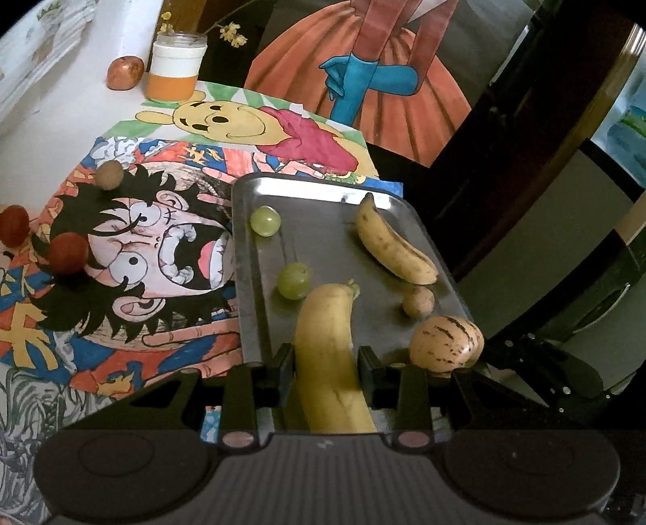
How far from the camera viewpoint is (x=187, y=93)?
359mm

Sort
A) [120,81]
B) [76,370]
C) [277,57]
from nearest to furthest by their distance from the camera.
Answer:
[76,370] → [120,81] → [277,57]

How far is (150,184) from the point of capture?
239 millimetres

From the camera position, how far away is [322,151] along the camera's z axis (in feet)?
1.322

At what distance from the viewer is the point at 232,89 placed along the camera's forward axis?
0.432m

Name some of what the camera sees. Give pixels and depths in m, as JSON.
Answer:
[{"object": "striped orange melon", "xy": [444, 343], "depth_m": 0.185}, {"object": "reddish apple", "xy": [125, 72], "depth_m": 0.305}, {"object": "small brown fruit", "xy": [419, 304], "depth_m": 0.238}, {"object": "jar", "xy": [176, 67], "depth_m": 0.307}, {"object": "brown round fruit", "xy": [109, 175], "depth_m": 0.200}, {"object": "metal tray", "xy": [323, 242], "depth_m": 0.274}]

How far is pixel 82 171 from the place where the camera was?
21.0cm

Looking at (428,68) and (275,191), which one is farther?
(428,68)

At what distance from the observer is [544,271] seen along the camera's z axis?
0.594 m

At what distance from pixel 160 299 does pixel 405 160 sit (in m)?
0.844

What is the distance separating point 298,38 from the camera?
535mm

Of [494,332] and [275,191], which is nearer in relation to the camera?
[275,191]

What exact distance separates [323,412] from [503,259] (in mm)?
780

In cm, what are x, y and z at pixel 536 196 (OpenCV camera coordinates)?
(55.5, -22.2, 62.3)

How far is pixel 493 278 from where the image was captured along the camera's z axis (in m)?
0.750

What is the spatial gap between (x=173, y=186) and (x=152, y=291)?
0.123 m

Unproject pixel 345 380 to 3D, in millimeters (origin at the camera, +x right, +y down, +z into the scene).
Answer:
(9, 48, 140)

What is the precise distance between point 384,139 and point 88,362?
2.795 feet
